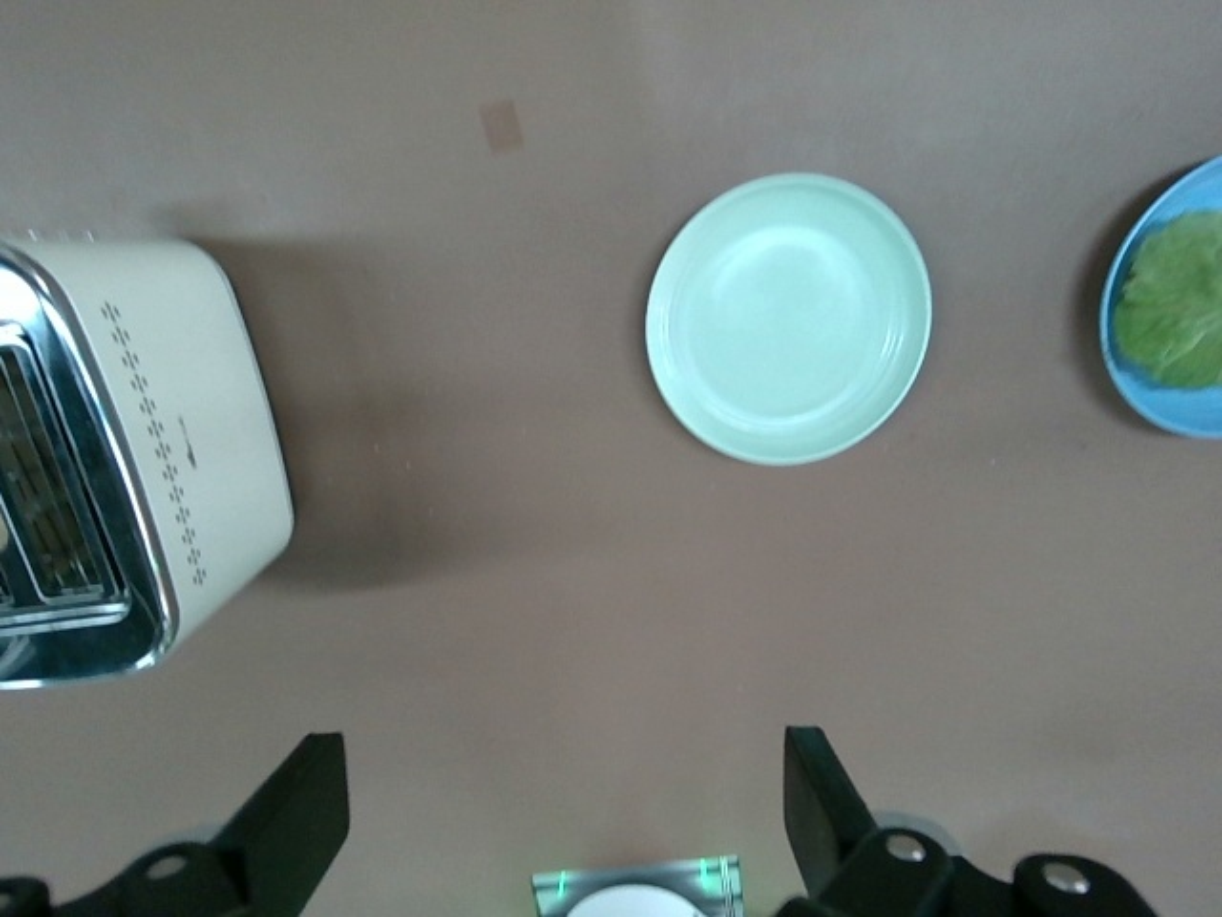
| width of the plate at (791, 304) in scene | 7.8 inches |
| the plate at (791, 304) observed depth | 20.7 inches |
| the lettuce at (1169, 310) z distance from camera | 19.5 inches |
